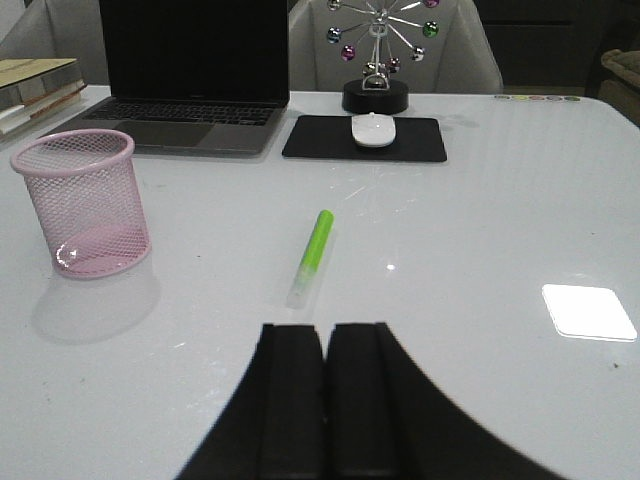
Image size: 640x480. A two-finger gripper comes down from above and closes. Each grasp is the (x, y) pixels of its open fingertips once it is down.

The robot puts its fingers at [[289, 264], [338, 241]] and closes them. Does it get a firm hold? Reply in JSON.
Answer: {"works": false, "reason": "slips"}

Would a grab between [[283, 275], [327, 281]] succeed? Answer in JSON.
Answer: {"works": false, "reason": "slips"}

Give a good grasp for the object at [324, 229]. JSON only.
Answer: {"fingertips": [[298, 244], [337, 248]]}

